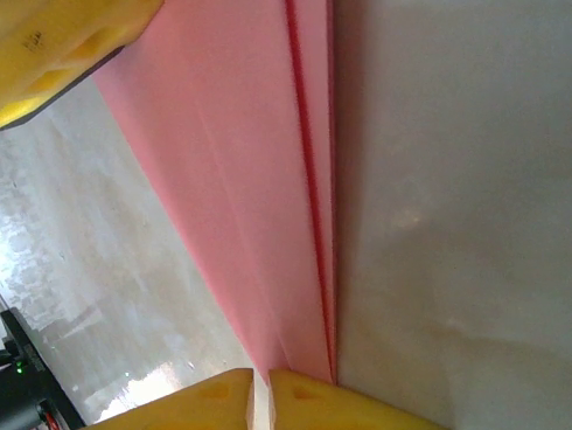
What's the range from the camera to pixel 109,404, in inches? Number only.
9.6
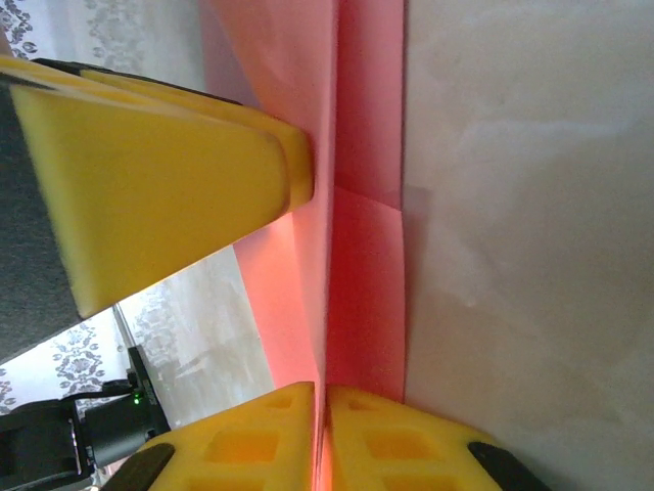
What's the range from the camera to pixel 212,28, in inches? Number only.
5.0
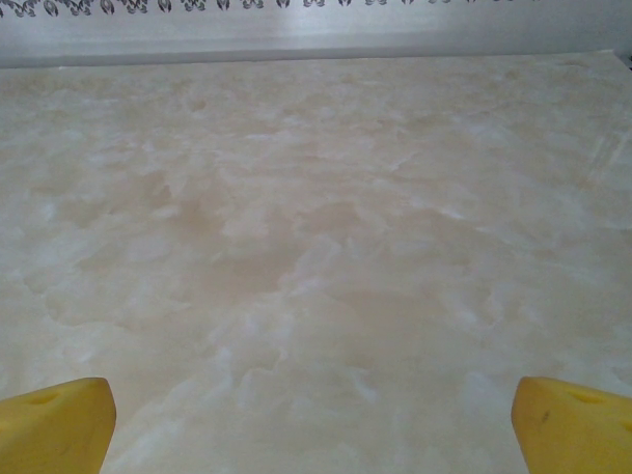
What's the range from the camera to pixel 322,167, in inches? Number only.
11.1
